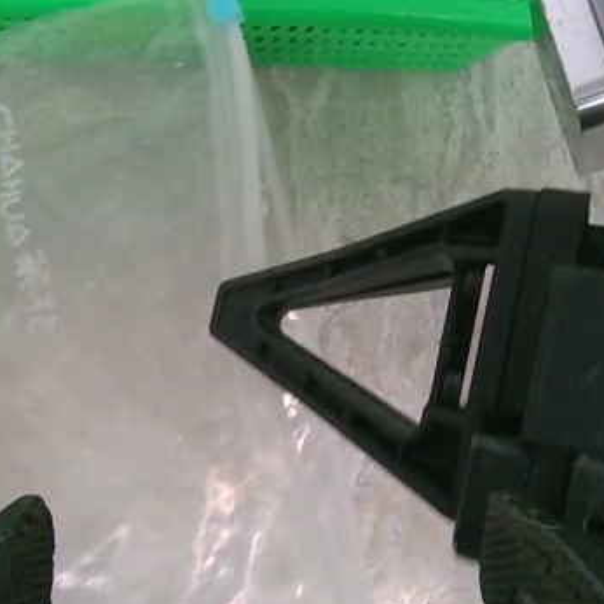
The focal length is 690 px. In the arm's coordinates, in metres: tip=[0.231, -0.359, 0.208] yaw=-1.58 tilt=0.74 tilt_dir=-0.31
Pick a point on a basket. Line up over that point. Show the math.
Basket: at (446, 7)
Where the gripper would land: (144, 475)
Gap right in the image ≈ 0.094 m
Gap up in the image ≈ 0.166 m
Image right, in the arm's axes = (cos(yaw), sin(yaw)) = (cos(-1.58), sin(-1.58)) = (-0.009, -1.000)
Image up, in the arm's axes = (-sin(yaw), cos(yaw)) = (1.000, -0.009)
Move = gap right * image right + gap up * image up = 0.094 * (-0.009, -1.000) + 0.166 * (1.000, -0.009) = (0.165, -0.095) m
Target = tip + move = (0.231, -0.359) + (0.165, -0.095) = (0.396, -0.454) m
Length of the move = sqrt(0.165^2 + (-0.095)^2) = 0.190 m
Lined up before moving (within 0.02 m)? 0.190 >= 0.02, so no
